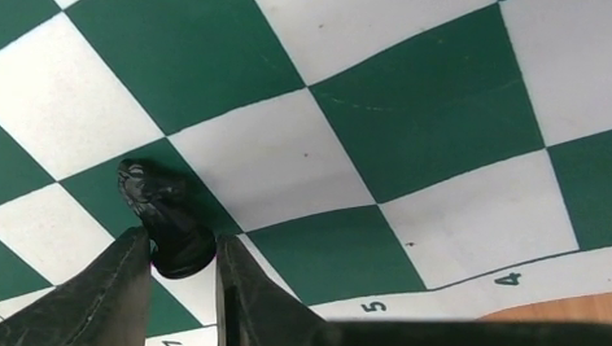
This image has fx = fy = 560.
depth margin the surface at (184, 156) over the surface at (129, 30): 0.9 in
the surface at (184, 156) to the surface at (565, 338) dist: 4.2 in
the surface at (588, 280)/the surface at (553, 68) farther from lens: the surface at (588, 280)
the surface at (565, 338) depth estimate: 1.5 in
sensor-to-surface at (110, 108) distance: 4.9 in
the surface at (553, 68) → the surface at (182, 16) length: 2.8 in
the surface at (110, 108) / the surface at (588, 280) distance: 5.0 in
